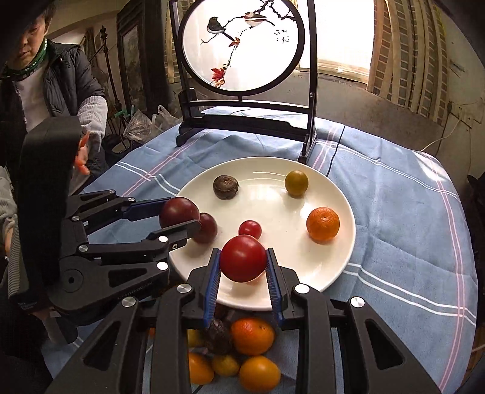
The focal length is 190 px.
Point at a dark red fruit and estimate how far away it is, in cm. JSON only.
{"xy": [243, 256], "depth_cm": 10.5}
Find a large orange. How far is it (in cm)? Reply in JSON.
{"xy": [253, 337], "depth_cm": 13.6}
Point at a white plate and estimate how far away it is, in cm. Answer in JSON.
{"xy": [261, 200], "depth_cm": 29.3}
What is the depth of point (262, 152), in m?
0.414
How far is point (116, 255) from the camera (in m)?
0.100
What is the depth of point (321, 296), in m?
0.070
